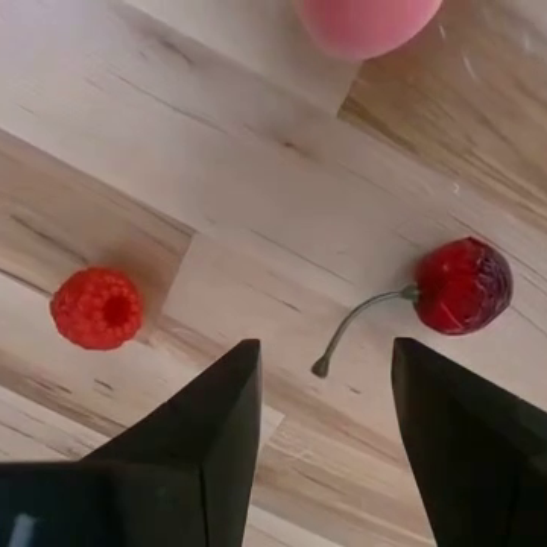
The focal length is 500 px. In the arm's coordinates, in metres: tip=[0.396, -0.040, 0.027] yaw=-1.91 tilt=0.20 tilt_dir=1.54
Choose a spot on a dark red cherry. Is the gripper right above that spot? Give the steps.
Dark red cherry: pixel (459, 286)
Spot straight below the gripper: (346, 292)
Offset right in the picture ≈ 0.027 m
Offset up in the picture ≈ 0.011 m
Picture right, in the arm's axes = (cos(yaw), sin(yaw)) = (cos(-1.91), sin(-1.91)) = (-0.333, -0.943)
Picture up, in the arm's axes = (-sin(yaw), cos(yaw)) = (0.943, -0.333)
Move = offset right × picture right + offset up × picture up = 0.027 × (-0.333, -0.943) + 0.011 × (0.943, -0.333) = (0.001, -0.029) m
Target = tip + move = (0.396, -0.040) + (0.001, -0.029) = (0.397, -0.069) m
Length of the move = √(0.001² + (-0.029)²) = 0.029 m
Lined up (within 0.02 m)? 0.029 ≥ 0.02, so no
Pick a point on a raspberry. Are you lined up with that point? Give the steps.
Raspberry: pixel (98, 309)
Spot straight below the gripper: (346, 292)
Offset right in the picture ≈ -0.063 m
Offset up in the picture ≈ 0.000 m
Picture right, in the arm's axes = (cos(yaw), sin(yaw)) = (cos(-1.91), sin(-1.91)) = (-0.333, -0.943)
Picture up, in the arm's axes = (-sin(yaw), cos(yaw)) = (0.943, -0.333)
Move = offset right × picture right + offset up × picture up = -0.063 × (-0.333, -0.943) + 0.000 × (0.943, -0.333) = (0.021, 0.059) m
Target = tip + move = (0.396, -0.040) + (0.021, 0.059) = (0.417, 0.019) m
Length of the move = √(0.021² + 0.059²) = 0.063 m
Lined up (within 0.02 m)? 0.063 ≥ 0.02, so no
